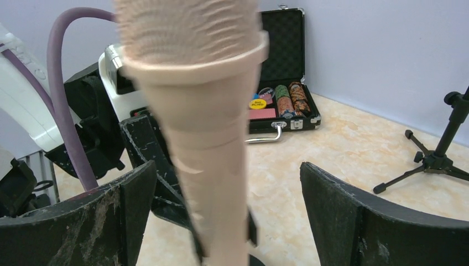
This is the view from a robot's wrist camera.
What's the lateral misalignment of the tripod stand at (437, 163) relative to the jaws (centimetres)? Round it.
36 centimeters right
Give the along-axis distance from the fingertip plane to the tripod stand at (437, 163). Report lengths in centimetres. Round it.
15 centimeters
